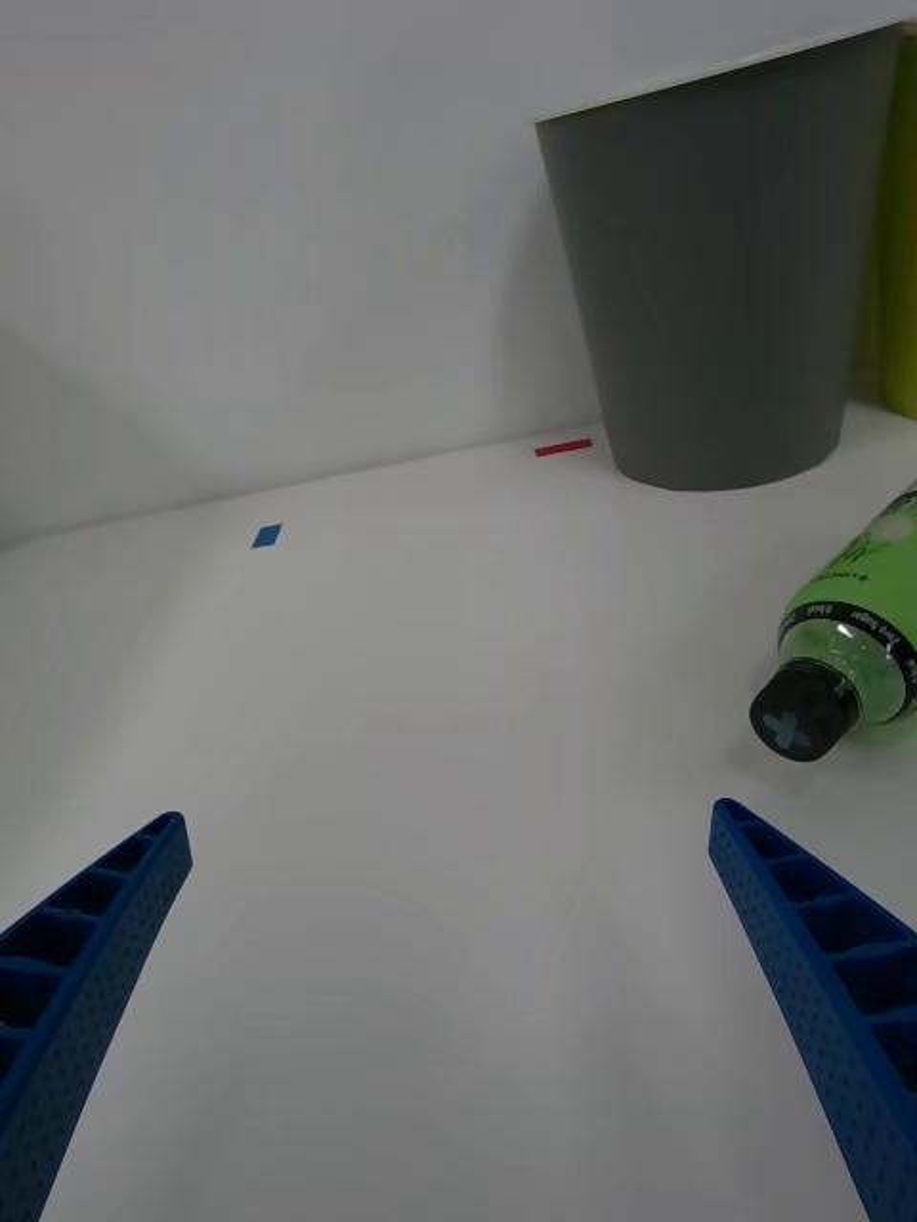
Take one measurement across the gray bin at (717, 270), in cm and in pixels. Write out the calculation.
Actual size ≈ 23.0 cm
Edges: (717, 77), (807, 465)
Size in the image = √((807 - 717)² + (465 - 77)²) = 398 px
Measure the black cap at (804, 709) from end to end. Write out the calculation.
Actual size ≈ 3.4 cm
Edges: (769, 745), (839, 675)
Size in the image = √((839 - 769)² + (745 - 675)²) = 99 px
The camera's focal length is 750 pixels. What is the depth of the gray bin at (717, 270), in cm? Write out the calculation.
Depth = focal length · actual size / size in the image = 750 · 23.0 / 398 = 43.3 cm
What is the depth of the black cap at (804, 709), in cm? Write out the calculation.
Depth = focal length · actual size / size in the image = 750 · 3.4 / 99 = 25.8 cm
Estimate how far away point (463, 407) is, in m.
0.64
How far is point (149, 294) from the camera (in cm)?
58.8
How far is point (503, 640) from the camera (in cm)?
39.8
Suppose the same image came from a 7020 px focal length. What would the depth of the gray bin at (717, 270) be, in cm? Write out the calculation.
Depth = focal length · actual size / size in the image = 7020 · 23.0 / 398 = 405.7 cm
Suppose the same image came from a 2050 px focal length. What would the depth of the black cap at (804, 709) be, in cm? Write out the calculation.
Depth = focal length · actual size / size in the image = 2050 · 3.4 / 99 = 70.4 cm
